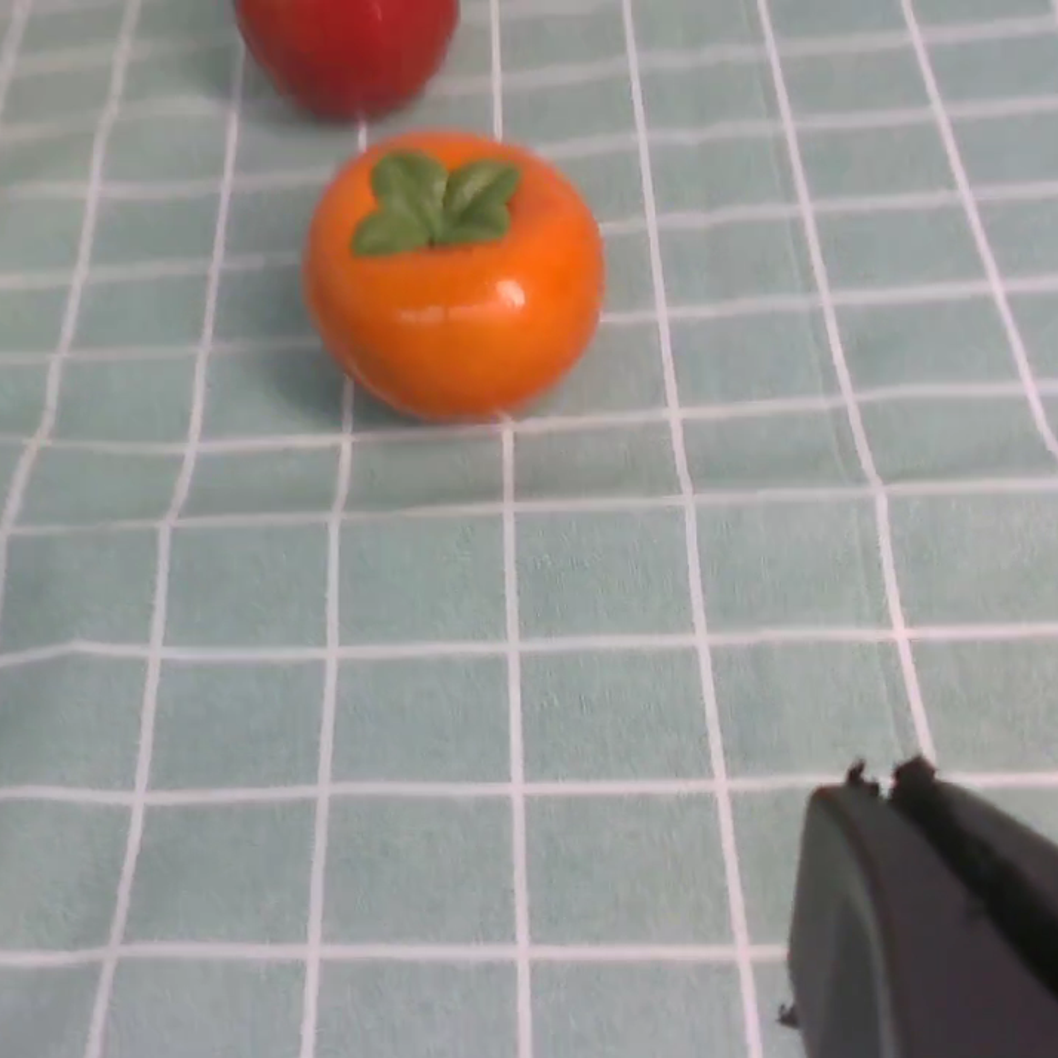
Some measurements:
**Question:** Edge to edge, how wide is the orange persimmon? Measure in centimeters.
**Answer:** 8.3 centimetres.

**Question:** Estimate the distance from the camera to the red apple. Measure in centimeters.
**Answer:** 44.7 centimetres.

**Question:** From the camera, how far is the orange persimmon? Measure in centimeters.
**Answer:** 35.2 centimetres.

**Question:** how far away is the orange persimmon located at (454, 280) from the red apple located at (345, 52)
Measure in centimeters.
**Answer:** 13.8 centimetres.

